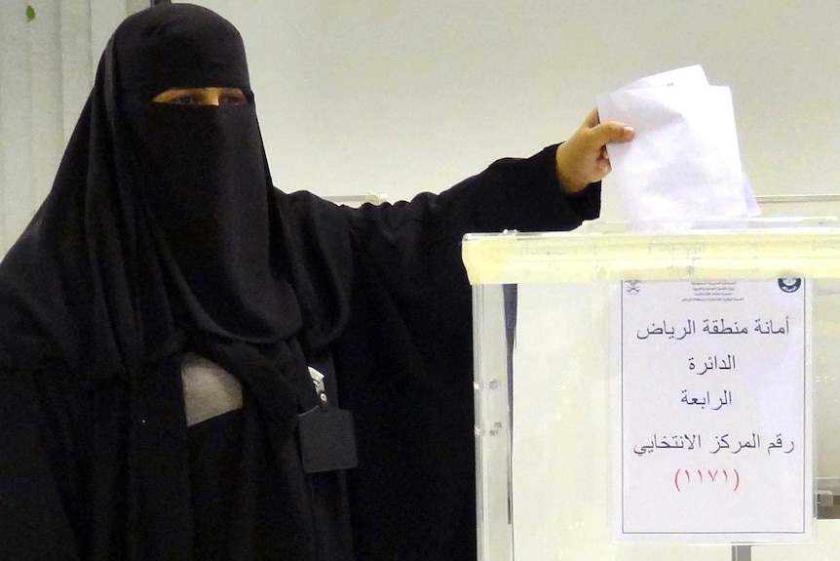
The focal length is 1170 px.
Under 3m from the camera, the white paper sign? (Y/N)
Y
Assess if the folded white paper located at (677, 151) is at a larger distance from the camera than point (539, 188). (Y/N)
N
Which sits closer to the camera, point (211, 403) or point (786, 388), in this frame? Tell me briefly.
Point (786, 388) is nearer the lens.
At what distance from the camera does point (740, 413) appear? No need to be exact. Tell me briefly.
That's 1.2m.
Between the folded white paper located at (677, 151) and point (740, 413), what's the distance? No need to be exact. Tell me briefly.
Around 0.3m.
